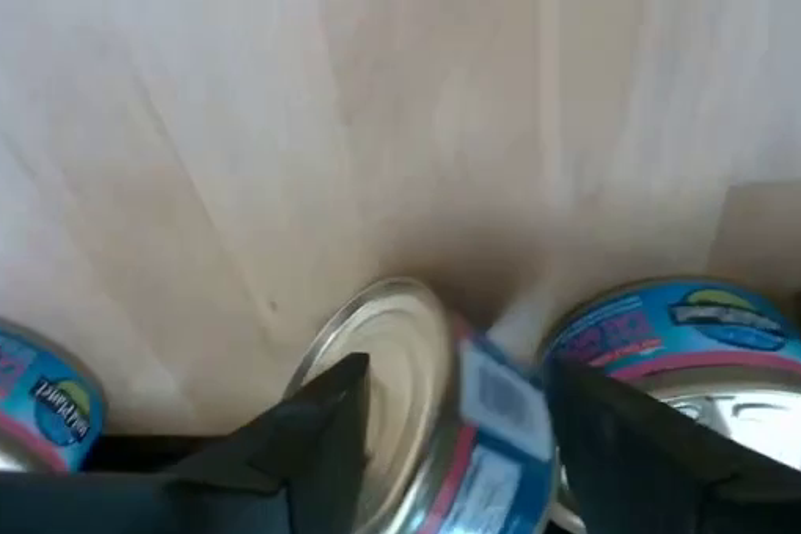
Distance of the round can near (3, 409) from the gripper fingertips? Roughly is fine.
0.16 m in a straight line.
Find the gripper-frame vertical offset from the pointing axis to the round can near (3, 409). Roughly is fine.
Move the gripper 0.04 m down.
